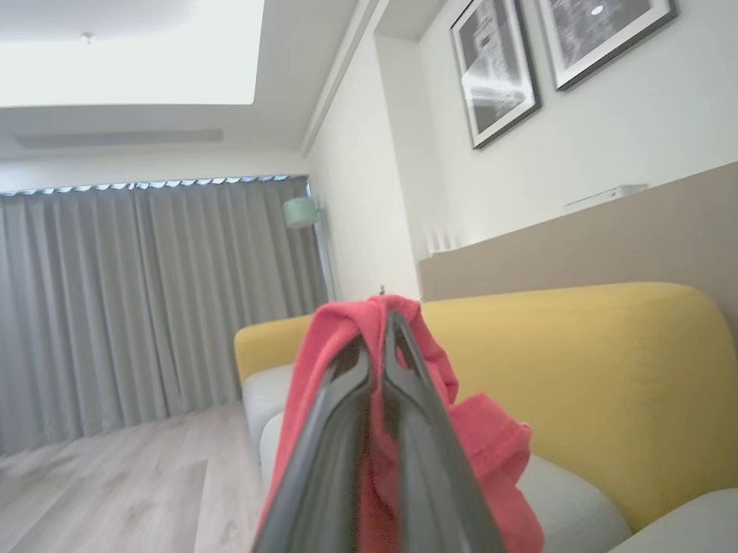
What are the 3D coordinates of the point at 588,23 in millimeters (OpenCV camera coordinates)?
(658, -761, 1117)

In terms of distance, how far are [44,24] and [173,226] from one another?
175.7 centimetres

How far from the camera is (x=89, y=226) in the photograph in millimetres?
3119

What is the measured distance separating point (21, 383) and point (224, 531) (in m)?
2.650

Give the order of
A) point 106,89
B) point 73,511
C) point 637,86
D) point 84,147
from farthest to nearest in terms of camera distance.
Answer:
point 84,147
point 106,89
point 73,511
point 637,86

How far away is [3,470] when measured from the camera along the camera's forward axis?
2.315 meters

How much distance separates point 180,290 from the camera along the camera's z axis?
10.798 ft

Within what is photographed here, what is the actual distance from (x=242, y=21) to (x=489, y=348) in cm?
206.2

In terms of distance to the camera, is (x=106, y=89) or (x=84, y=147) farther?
(x=84, y=147)

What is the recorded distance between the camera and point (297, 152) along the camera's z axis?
3753mm

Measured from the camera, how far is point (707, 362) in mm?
675

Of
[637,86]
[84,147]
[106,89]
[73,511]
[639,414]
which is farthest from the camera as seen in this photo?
[84,147]

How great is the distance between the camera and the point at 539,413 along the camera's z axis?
84.8 cm

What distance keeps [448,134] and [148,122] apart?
2322 millimetres

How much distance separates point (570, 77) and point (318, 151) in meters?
2.410

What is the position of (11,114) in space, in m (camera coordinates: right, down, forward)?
(-2.367, -1.083, 2.451)

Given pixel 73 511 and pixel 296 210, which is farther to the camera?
pixel 296 210

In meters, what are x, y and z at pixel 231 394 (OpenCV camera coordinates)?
(-1.230, 1.058, 3.320)

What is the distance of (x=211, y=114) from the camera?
2908 millimetres

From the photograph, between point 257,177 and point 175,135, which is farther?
point 257,177

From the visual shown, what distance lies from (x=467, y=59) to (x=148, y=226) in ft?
9.460

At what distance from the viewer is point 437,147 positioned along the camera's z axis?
2.093 meters

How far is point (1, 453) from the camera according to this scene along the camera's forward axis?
2680 millimetres
